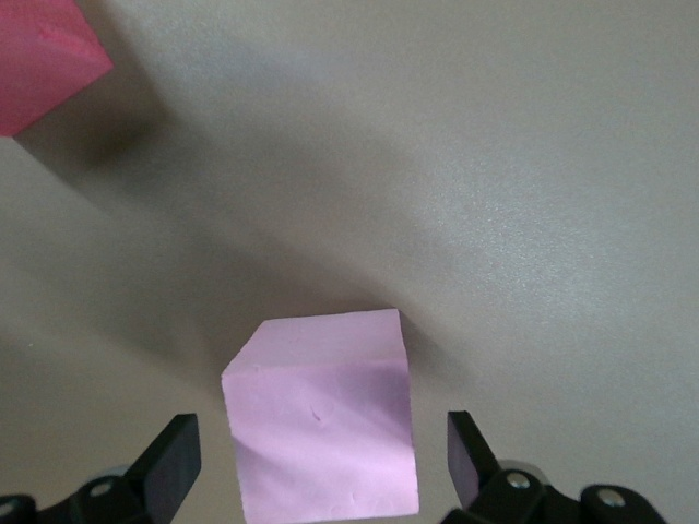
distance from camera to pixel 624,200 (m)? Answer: 0.185
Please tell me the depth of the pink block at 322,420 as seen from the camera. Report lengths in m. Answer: 0.143
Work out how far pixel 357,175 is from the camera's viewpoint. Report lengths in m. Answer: 0.187
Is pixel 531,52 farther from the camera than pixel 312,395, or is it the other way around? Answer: pixel 531,52
